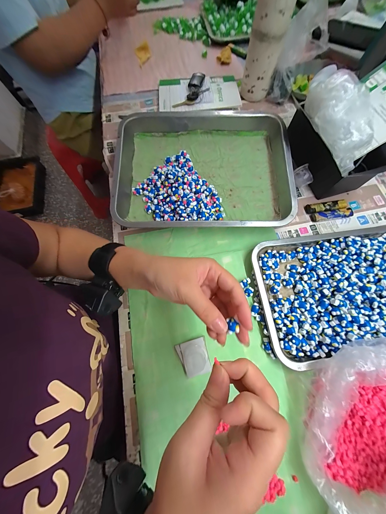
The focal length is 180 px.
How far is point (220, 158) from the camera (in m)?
0.348
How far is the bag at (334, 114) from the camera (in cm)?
31.0
